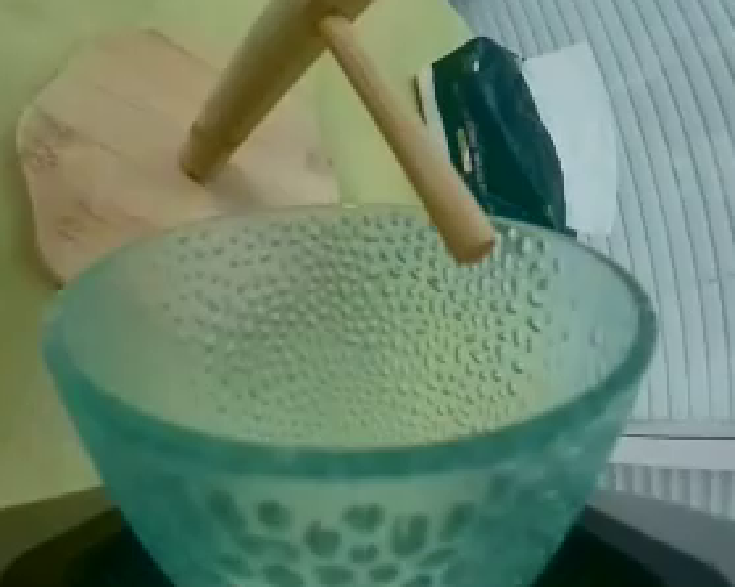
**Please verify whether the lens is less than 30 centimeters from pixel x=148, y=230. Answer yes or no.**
Yes

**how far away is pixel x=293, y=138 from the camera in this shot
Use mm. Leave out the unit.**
209

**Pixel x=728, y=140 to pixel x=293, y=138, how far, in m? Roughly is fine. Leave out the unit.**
0.41

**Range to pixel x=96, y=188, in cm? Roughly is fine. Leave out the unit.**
14

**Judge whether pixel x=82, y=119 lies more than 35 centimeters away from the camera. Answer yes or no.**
No

